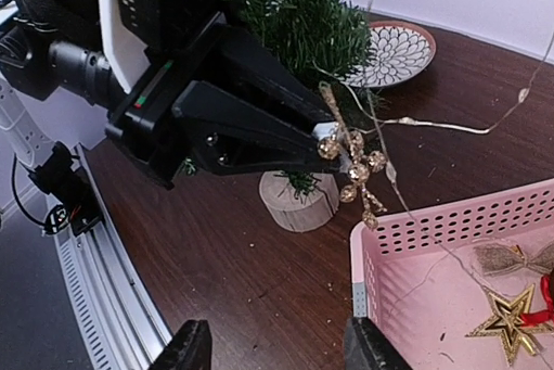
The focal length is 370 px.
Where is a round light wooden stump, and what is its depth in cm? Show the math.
Pixel: (304, 214)
Endpoints: (262, 201), (338, 203)
Apparent span = sqrt((338 - 262)^2 + (203 - 201)^2) = 76 px
Actual span ≈ 9.6 cm
Depth = focal length * actual span / apparent span = 370 * 9.6 / 76 = 46.7 cm
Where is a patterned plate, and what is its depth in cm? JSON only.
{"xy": [402, 48], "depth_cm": 63.8}
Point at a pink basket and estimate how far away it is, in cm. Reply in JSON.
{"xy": [412, 289], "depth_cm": 35.2}
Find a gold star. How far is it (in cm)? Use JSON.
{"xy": [506, 322], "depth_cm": 28.2}
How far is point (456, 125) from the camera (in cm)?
48.7
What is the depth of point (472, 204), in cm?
31.3
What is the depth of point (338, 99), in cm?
30.7
